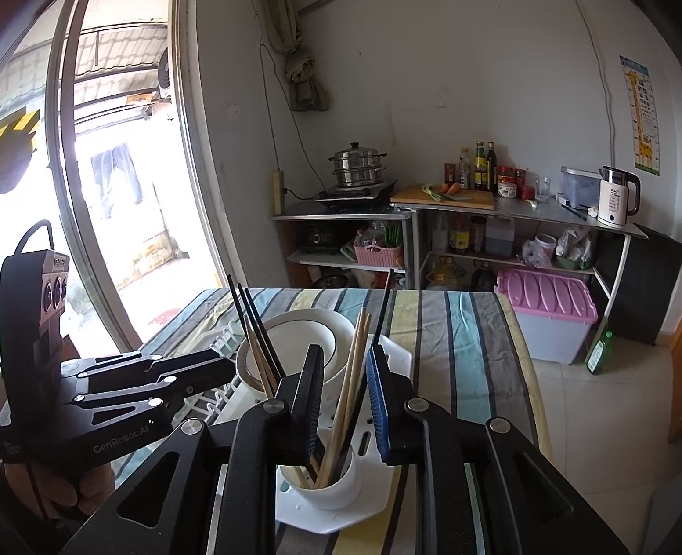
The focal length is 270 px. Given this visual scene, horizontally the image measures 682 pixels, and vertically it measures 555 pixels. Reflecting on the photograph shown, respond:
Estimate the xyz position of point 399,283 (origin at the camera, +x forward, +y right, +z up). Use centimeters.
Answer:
(142.1, 31.3, -3.3)

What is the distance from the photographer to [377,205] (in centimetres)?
122.1

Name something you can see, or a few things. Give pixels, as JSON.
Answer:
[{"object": "black chopstick", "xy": [382, 314]}]

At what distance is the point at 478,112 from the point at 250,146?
3.872 ft

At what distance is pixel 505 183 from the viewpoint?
108.7 cm

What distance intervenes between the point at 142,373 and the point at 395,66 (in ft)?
5.443

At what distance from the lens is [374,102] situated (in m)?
1.306

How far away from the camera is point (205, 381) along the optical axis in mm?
144

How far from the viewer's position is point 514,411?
0.252 metres

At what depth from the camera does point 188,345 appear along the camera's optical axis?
0.472 metres

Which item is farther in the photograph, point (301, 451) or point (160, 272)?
point (160, 272)

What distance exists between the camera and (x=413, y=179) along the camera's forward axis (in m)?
1.422

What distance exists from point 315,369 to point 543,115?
156.6 cm

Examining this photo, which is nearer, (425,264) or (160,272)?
(425,264)

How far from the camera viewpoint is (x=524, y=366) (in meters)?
0.306

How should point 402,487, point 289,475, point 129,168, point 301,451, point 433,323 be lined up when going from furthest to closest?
point 129,168
point 433,323
point 402,487
point 289,475
point 301,451

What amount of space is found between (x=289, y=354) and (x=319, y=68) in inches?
66.36

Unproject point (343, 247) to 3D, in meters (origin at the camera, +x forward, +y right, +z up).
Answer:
(1.354, 0.013, 0.151)
